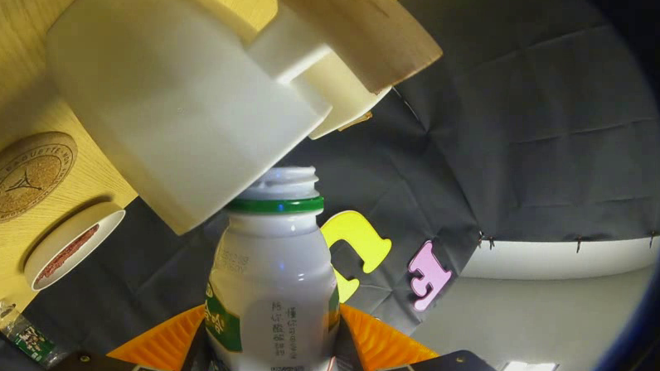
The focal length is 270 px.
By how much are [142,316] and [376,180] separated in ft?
3.207

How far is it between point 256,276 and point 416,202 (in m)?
1.197

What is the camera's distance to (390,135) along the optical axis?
1.144 m

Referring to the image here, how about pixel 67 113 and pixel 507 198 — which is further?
pixel 507 198

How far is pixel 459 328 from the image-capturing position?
72.32 inches

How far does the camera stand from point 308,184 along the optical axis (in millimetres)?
102

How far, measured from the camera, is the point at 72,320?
1.331 feet

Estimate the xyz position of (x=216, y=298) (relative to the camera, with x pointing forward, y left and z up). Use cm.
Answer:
(9.1, 4.3, -5.1)

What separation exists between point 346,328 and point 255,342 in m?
0.043

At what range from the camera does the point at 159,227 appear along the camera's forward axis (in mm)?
611

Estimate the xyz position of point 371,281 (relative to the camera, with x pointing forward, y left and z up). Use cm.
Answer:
(101.3, -17.9, -42.8)

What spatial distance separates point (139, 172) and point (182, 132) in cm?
2.1

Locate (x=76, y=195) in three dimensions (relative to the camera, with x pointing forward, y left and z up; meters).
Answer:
(0.191, 0.259, -0.007)

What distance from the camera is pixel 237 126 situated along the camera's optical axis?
0.063 meters

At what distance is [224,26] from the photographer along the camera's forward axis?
6.0 cm

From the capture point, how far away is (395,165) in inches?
44.87

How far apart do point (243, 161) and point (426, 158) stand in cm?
131.4

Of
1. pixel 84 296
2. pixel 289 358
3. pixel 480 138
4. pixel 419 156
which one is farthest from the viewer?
pixel 419 156

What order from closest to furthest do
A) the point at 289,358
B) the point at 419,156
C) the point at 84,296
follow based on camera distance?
the point at 289,358, the point at 84,296, the point at 419,156

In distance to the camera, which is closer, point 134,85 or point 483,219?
point 134,85

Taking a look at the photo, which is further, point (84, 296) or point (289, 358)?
point (84, 296)

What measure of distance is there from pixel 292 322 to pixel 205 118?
0.085 m

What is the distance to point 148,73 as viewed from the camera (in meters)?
0.055
